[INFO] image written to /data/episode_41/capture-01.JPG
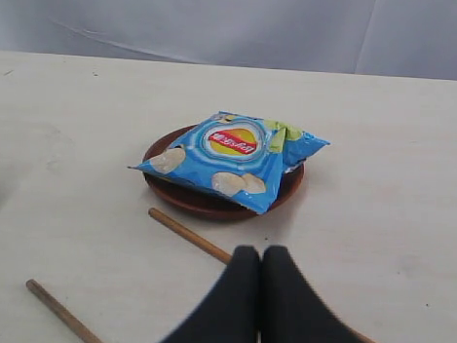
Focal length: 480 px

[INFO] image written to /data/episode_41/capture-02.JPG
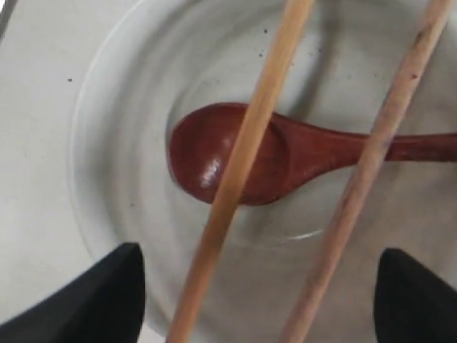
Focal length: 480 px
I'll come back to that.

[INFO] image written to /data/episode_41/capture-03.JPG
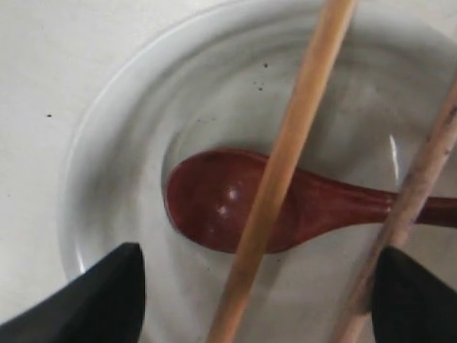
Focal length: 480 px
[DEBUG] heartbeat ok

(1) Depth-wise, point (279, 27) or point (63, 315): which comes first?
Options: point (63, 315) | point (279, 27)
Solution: point (63, 315)
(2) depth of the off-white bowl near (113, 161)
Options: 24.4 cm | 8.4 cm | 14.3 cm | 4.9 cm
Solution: 14.3 cm
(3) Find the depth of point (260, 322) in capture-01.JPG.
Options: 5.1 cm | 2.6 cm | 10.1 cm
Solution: 10.1 cm
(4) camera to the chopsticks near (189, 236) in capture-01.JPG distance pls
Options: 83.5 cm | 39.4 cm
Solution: 39.4 cm
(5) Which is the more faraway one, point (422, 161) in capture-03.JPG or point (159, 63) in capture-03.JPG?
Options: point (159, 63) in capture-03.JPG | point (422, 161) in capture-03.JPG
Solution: point (422, 161) in capture-03.JPG
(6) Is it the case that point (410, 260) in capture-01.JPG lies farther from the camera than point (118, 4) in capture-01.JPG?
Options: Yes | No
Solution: No
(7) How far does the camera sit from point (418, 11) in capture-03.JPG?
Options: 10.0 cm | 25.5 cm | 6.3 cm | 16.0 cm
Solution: 16.0 cm
